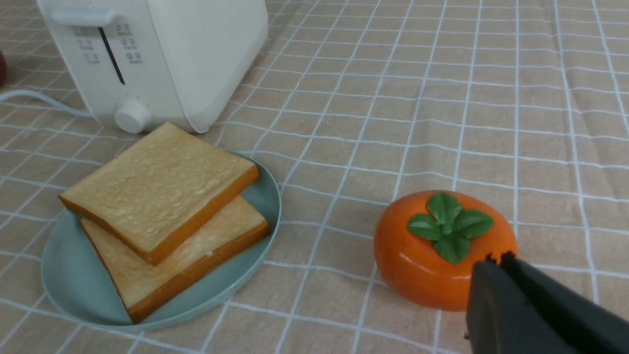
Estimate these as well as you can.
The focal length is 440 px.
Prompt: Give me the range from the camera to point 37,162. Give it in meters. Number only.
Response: 0.472

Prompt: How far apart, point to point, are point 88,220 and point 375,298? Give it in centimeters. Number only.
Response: 24.1

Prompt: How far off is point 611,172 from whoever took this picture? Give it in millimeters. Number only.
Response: 373

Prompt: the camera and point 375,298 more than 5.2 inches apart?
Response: yes

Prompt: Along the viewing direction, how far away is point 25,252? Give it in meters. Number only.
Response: 0.377

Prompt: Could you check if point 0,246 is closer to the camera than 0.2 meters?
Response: no

